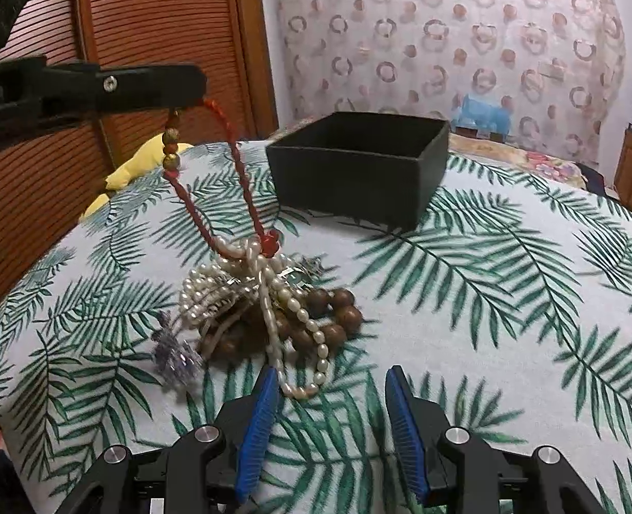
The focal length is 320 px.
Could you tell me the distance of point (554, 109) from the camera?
4.491 ft

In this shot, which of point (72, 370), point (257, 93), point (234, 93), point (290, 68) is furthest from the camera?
point (290, 68)

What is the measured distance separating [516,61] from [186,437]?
218.4 cm

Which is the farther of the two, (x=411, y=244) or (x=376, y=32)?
(x=376, y=32)

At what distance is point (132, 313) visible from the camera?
0.200m

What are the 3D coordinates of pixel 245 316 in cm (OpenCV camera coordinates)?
(-3.6, 3.0, 15.8)

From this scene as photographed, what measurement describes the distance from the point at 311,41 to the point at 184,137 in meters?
1.422

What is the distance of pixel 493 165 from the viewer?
32.1 cm

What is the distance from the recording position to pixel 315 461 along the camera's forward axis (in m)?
0.111

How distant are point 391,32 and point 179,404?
221.1cm

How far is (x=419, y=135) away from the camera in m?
0.292

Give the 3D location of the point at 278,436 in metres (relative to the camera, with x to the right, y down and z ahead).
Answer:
(-0.018, 0.078, 0.123)

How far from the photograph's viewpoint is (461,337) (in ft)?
0.491

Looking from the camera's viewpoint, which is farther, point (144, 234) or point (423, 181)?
point (144, 234)

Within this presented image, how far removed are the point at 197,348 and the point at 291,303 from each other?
59 mm

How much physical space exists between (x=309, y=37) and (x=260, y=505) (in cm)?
245.2

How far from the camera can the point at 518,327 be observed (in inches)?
5.80

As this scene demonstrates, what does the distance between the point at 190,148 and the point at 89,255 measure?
301 mm

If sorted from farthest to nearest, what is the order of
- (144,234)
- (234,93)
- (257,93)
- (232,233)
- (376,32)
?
(376,32)
(257,93)
(234,93)
(144,234)
(232,233)

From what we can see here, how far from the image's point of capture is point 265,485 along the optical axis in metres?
0.105

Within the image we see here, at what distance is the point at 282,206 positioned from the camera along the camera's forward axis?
0.925 ft

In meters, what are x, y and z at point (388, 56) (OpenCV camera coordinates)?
(0.448, -1.333, 1.742)
